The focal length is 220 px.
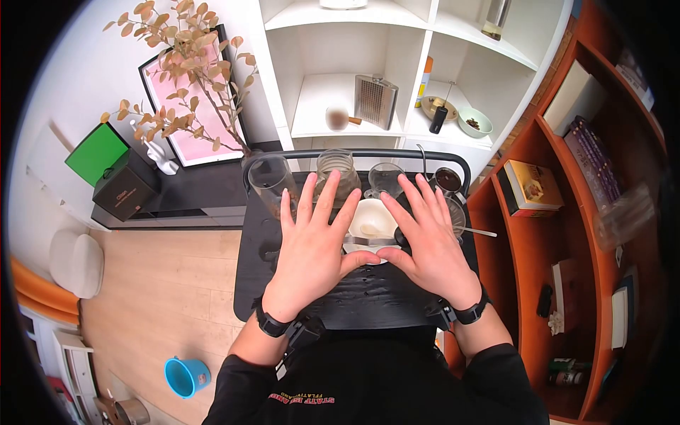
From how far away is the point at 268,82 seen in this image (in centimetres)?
43.2

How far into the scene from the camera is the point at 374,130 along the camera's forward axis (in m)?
0.618

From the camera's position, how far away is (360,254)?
259mm

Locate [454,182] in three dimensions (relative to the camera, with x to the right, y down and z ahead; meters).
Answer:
(0.270, -0.097, 0.471)

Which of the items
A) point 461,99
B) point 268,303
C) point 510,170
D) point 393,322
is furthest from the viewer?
point 461,99

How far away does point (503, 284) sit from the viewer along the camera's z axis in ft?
2.536

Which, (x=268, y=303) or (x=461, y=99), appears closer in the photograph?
(x=268, y=303)

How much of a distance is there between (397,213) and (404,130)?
454 mm

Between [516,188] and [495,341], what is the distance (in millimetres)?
547

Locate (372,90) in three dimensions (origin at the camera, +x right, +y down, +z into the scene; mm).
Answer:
(82, -359, 507)

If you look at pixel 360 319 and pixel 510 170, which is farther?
pixel 510 170

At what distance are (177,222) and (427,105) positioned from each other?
5.160ft

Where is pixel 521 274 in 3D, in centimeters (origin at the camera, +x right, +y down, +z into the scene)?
(59.7, 17.1, 53.0)

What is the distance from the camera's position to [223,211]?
3.633 ft

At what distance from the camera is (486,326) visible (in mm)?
254

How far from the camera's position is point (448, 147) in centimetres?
62.9

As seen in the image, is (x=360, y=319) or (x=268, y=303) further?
(x=360, y=319)

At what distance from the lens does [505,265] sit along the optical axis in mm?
760

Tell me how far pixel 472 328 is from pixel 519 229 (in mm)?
574

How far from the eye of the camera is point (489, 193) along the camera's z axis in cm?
71.4

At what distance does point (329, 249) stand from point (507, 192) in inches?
28.34

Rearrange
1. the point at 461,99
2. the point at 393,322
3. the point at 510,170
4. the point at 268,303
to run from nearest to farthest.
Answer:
the point at 268,303
the point at 393,322
the point at 510,170
the point at 461,99

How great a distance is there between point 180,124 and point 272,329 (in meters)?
0.749
